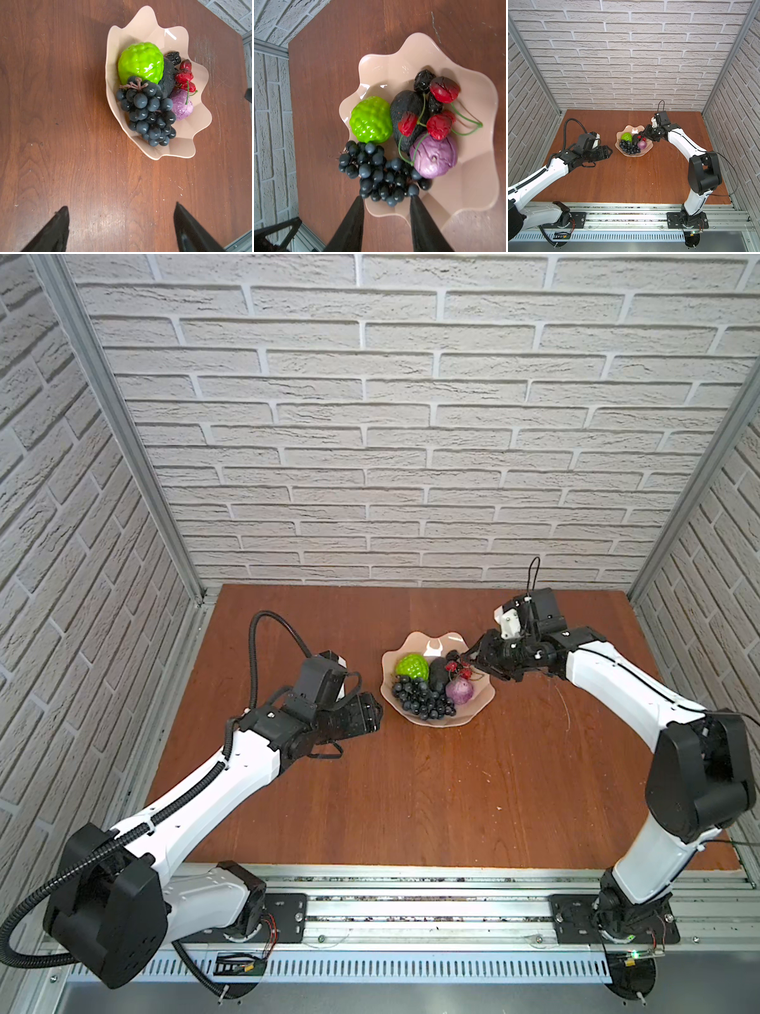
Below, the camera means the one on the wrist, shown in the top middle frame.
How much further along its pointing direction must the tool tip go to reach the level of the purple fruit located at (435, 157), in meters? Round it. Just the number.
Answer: 0.07
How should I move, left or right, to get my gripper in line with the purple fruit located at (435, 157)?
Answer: right
